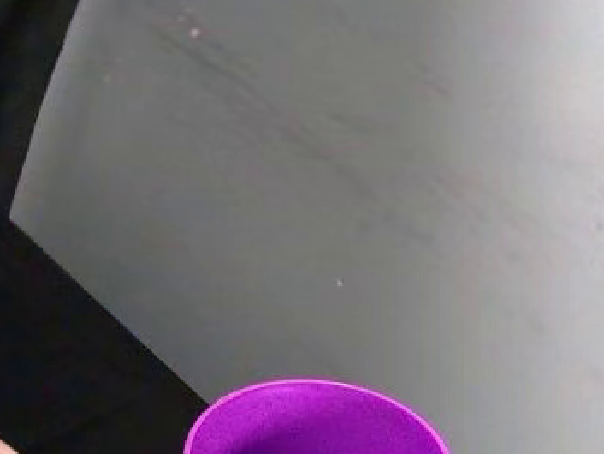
Of the pair point column 93, row 382 and point column 329, row 343, the one farther out is point column 329, row 343.
The depth of point column 105, row 31 is 34.1 in.
The picture puts point column 221, row 177 at a depth of 32.0 in.
Point column 182, row 374 sits 33.7 in from the camera.
The estimated depth of point column 218, row 119 from the camera is 31.9 in.
